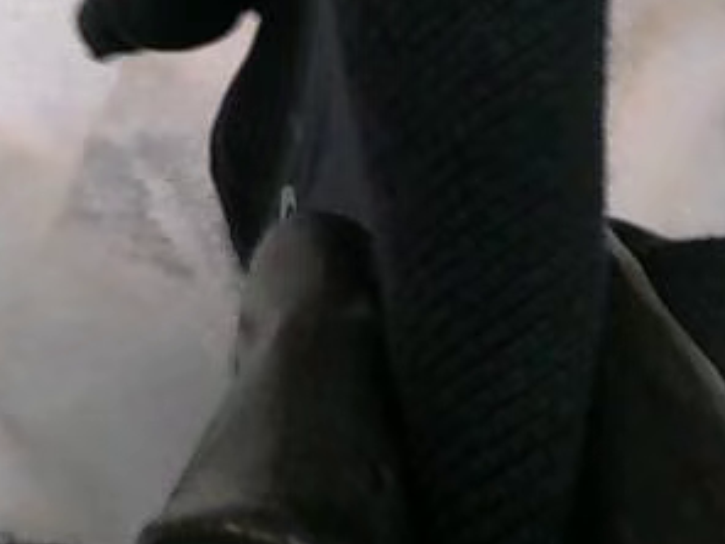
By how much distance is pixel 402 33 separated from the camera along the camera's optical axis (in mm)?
60

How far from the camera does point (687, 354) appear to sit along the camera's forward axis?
6.4 cm

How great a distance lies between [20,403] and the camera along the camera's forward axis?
2.333 ft

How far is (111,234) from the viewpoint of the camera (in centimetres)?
74.7

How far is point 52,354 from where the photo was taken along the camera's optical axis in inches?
28.43

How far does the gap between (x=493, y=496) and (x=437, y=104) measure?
0.077 ft

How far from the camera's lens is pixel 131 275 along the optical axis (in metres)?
0.74

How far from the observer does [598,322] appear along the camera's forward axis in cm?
6.2

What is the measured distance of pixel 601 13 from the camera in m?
0.06

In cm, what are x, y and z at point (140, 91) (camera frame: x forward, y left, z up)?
(77.5, 17.7, 14.4)

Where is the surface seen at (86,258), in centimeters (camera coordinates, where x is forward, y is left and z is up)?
(74.1, 20.9, 1.0)

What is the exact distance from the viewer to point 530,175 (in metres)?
0.06

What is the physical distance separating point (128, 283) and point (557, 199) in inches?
27.85

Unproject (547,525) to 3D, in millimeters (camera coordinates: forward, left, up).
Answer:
(59, -11, -15)

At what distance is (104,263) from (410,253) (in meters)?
0.71
